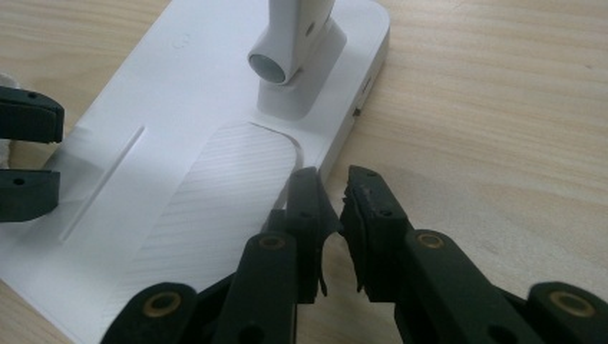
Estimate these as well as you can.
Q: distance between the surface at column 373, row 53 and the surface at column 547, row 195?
Approximately 8.3 cm.
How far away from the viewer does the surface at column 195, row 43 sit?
Depth: 15.0 cm.
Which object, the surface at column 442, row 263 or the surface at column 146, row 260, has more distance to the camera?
The farther one is the surface at column 146, row 260.
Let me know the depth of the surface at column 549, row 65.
The depth is 12.9 cm.
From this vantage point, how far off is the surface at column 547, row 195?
The depth is 11.0 cm.
